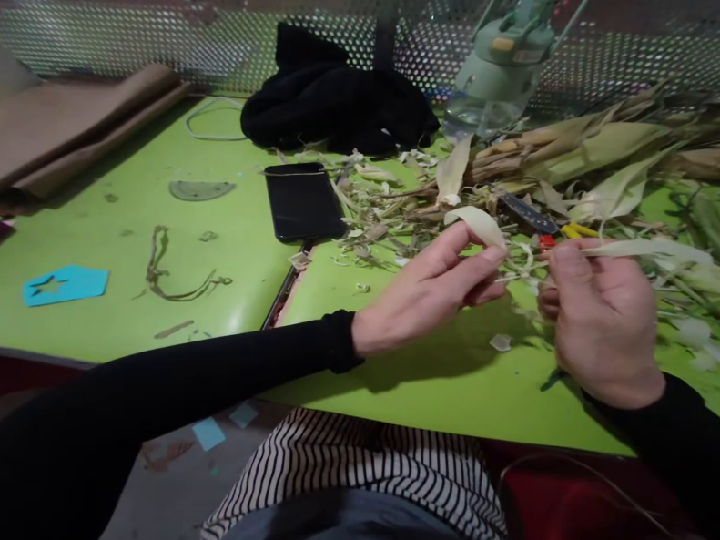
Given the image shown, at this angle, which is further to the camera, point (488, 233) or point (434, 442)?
point (434, 442)

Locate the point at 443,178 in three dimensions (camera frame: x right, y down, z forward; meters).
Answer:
(0.099, -0.141, 0.340)

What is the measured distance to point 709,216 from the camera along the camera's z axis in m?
0.320

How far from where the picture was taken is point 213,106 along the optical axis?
511 millimetres

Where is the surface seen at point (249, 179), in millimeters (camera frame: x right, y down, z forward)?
(-147, -159, 399)

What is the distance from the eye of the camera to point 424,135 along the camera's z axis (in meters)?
0.458

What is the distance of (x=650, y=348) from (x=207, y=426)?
1.171m

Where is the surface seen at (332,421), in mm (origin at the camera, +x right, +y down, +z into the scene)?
(-43, 330, 461)

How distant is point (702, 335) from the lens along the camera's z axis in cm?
24.6

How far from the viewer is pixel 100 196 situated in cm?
38.8

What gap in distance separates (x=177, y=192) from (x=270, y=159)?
139 millimetres

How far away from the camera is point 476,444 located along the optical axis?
0.487m

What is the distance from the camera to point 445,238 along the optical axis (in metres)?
0.190

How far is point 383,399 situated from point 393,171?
1.199 ft

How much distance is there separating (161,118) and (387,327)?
58.4 cm

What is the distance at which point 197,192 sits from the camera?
15.23 inches

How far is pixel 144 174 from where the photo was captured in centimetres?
41.4

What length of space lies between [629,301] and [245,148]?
51.0 cm

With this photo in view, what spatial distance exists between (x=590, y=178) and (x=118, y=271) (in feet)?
1.945
